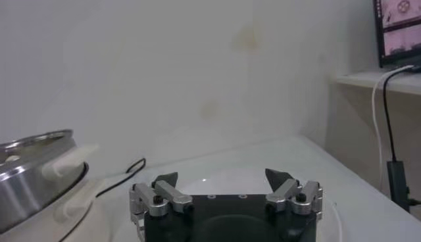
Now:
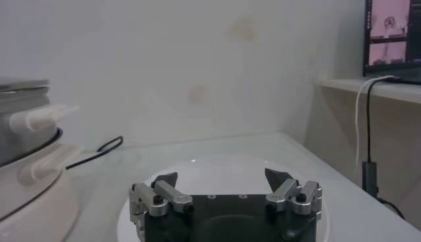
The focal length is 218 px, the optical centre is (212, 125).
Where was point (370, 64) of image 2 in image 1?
[387, 54]
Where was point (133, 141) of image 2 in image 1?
[155, 161]
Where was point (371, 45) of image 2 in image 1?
[385, 33]
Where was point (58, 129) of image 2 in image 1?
[84, 165]
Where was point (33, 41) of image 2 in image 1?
[61, 84]
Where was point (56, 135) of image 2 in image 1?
[84, 171]
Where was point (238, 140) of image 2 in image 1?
[256, 149]
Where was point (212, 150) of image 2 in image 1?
[230, 162]
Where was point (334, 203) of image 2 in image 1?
[352, 213]
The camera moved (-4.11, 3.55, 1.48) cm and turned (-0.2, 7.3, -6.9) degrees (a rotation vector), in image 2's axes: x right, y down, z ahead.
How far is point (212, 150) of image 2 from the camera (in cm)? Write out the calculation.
In image 1: (230, 162)
Lens distortion: small
With the camera's turn undone = (230, 162) rotated by (0.2, -7.3, 6.9) degrees = (198, 161)
Parallax in x = 198 - 212 = -14 px
Pixels from centre = 198 - 212 = -14 px
Depth = (focal length · move right - pixels from centre · move ahead) / parallax = (218 · (-4.11) - (-14) · 1.48) / (-14) = (-895.98 - (-20.72)) / (-14) = -875.26 / (-14) = 62.5 cm
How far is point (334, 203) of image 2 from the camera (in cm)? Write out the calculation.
In image 1: (352, 213)
Lens distortion: small
With the camera's turn undone = (352, 213) rotated by (0.2, -7.3, 6.9) degrees = (305, 220)
Parallax in x = 305 - 334 = -29 px
Pixels from centre = 305 - 212 = 93 px
Depth = (focal length · move right - pixels from centre · move ahead) / parallax = (218 · (-4.11) - 93 · 1.48) / (-29) = (-895.98 - 137.64) / (-29) = -1033.62 / (-29) = 35.6 cm
